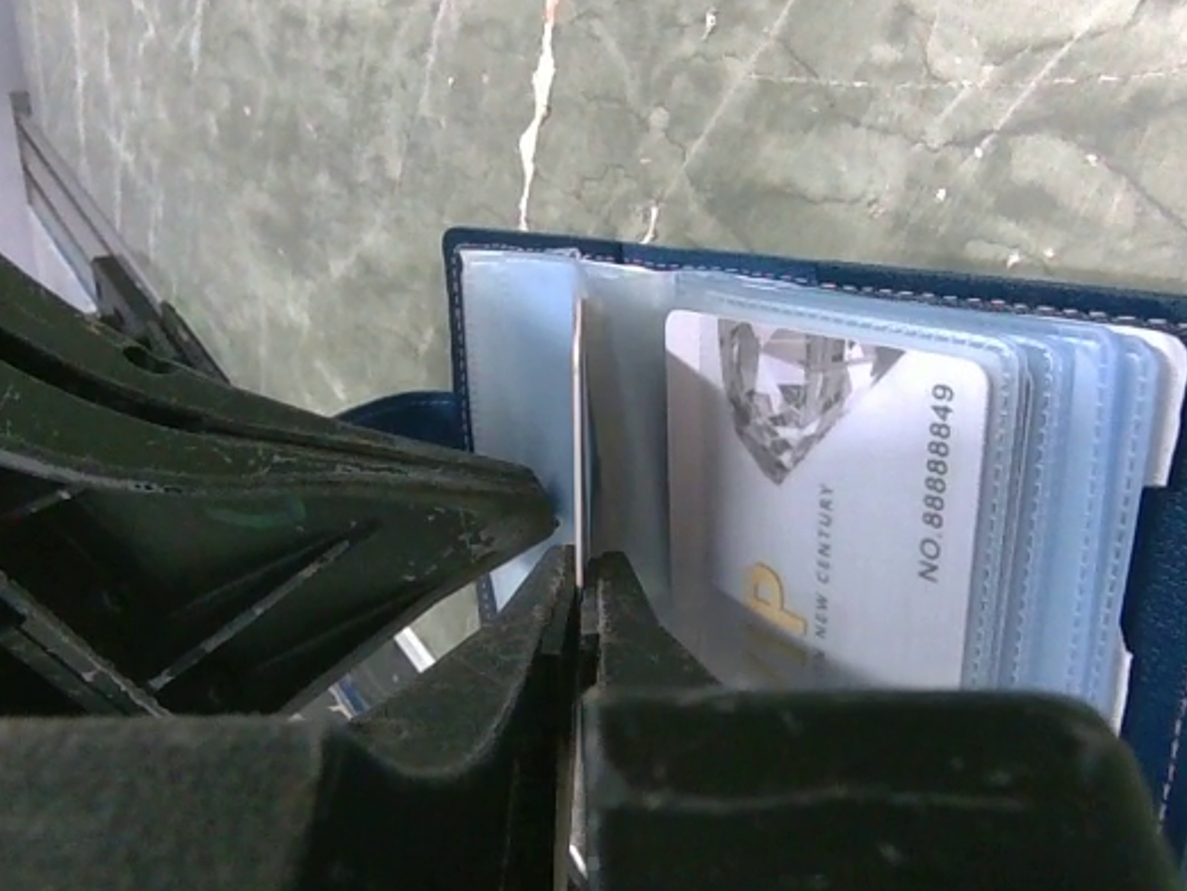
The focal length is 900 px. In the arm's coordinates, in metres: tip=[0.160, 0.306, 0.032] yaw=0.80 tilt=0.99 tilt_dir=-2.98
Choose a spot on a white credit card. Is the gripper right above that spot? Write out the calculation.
White credit card: at (835, 488)
Where the gripper would land: (661, 536)
Error right in the image ≈ 0.036 m
Error up in the image ≈ 0.021 m
Image right, in the arm's axes = (cos(yaw), sin(yaw)) = (cos(0.80), sin(0.80)) = (0.697, 0.717)
Image up, in the arm's axes = (-sin(yaw), cos(yaw)) = (-0.717, 0.697)
Move = error right × image right + error up × image up = 0.036 × (0.697, 0.717) + 0.021 × (-0.717, 0.697) = (0.010, 0.040) m
New position = tip + move = (0.160, 0.306) + (0.010, 0.040) = (0.170, 0.346) m
Distance to move = √(0.010² + 0.040²) = 0.041 m
Lined up (within 0.02 m)? 0.041 ≥ 0.02, so no
